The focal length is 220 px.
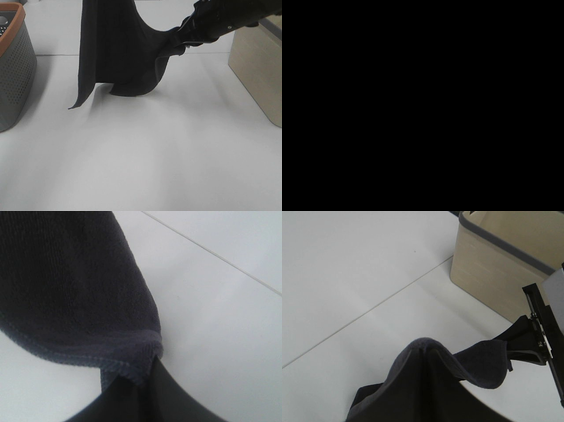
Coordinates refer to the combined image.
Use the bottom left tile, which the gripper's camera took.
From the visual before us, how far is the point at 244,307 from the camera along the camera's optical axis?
35.2cm

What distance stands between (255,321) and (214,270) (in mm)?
105

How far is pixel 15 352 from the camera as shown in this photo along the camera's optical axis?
0.323 metres

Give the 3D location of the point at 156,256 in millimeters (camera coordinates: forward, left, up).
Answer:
(394, -28, 95)

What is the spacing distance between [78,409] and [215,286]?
0.910 feet

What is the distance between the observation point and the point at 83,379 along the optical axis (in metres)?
0.308

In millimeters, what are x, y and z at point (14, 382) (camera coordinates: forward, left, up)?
(306, 174, -101)

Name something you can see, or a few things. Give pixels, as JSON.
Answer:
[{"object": "towel", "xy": [66, 277]}]

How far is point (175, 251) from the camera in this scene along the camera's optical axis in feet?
1.306

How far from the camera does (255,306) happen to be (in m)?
0.353

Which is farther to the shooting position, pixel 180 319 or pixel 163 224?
pixel 163 224

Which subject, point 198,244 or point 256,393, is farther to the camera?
point 198,244

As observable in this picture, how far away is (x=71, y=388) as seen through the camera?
0.303m

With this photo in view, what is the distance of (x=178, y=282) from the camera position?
0.371 meters

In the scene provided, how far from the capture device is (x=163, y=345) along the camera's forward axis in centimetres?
32.7

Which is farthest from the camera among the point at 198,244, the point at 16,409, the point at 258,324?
the point at 198,244

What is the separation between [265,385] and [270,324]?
93 mm

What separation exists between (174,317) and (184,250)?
134mm
